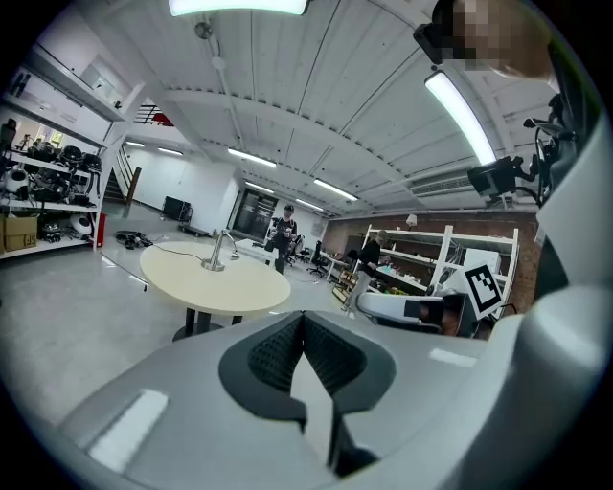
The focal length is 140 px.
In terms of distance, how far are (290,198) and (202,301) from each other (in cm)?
520.1

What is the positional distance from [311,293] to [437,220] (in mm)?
3193

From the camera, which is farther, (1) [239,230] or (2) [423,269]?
(1) [239,230]

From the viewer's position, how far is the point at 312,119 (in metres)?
1.877

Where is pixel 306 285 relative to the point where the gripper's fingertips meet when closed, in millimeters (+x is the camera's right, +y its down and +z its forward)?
(94, 1079, 3510)

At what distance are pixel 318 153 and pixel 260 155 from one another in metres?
1.887

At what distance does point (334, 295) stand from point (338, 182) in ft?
10.313

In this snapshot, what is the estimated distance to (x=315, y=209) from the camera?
536.2 centimetres

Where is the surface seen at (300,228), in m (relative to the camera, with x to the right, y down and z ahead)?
(-0.103, -0.516, 5.376)

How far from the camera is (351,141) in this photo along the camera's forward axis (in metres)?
2.072

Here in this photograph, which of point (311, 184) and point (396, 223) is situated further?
point (311, 184)

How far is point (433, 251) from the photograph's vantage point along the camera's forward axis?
7.460ft

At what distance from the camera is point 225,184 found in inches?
161.22

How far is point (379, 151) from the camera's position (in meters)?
2.069

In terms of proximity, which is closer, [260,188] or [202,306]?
[202,306]

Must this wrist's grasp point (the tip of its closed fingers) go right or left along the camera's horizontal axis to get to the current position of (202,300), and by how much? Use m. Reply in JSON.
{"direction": "left", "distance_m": 0.412}

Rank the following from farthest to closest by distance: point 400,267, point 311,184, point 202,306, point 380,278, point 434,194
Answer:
point 311,184
point 380,278
point 400,267
point 434,194
point 202,306

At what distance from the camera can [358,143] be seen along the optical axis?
2.078 meters

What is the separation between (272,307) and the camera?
0.668m

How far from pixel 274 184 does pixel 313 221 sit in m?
2.047

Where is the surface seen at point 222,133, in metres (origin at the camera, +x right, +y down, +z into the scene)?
(-2.004, -2.717, 2.821)

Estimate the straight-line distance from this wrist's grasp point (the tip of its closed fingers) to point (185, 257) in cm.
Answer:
101.6

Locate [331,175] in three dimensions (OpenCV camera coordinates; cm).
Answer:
(78.5, -180.8, 367.5)

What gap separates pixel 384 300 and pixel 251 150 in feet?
15.036

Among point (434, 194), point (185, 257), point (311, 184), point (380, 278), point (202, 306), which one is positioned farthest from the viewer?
point (311, 184)

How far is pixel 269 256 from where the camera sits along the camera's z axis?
1.828 metres

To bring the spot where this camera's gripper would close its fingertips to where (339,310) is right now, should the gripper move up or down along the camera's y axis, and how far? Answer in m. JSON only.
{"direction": "down", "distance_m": 1.341}
